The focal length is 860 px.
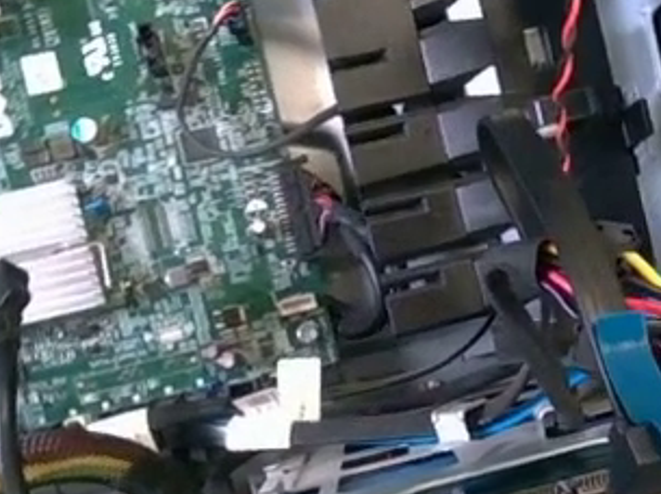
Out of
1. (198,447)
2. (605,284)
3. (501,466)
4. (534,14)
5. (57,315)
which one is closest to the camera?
(605,284)

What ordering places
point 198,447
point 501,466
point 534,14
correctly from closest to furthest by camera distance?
point 501,466 → point 534,14 → point 198,447

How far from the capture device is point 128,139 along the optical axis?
12.48 inches

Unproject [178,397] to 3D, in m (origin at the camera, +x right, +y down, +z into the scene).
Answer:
(-0.053, 0.054, 0.308)

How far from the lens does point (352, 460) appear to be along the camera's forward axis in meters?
0.233

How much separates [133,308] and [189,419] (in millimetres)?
68

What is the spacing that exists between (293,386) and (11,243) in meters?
0.120

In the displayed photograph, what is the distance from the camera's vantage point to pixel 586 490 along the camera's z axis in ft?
0.562

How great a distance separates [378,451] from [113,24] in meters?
0.181

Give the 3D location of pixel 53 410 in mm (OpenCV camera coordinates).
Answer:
(-97, 58, 311)

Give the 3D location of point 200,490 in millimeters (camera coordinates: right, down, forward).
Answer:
(-37, 70, 247)

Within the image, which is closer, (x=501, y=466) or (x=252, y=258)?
(x=501, y=466)

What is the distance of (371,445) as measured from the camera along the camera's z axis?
0.239 meters

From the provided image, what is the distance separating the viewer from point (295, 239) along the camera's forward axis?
0.308 metres

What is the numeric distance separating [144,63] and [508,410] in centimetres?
18.1

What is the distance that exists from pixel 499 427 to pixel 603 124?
85mm

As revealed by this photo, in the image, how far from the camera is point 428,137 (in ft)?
0.770

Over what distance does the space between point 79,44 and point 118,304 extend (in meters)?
0.092

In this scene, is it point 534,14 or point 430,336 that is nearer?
point 534,14

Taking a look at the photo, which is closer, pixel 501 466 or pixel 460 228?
pixel 501 466

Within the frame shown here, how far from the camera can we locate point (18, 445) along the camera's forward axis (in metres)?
0.225

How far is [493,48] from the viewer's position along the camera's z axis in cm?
22.9

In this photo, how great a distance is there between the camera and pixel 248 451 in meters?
0.250
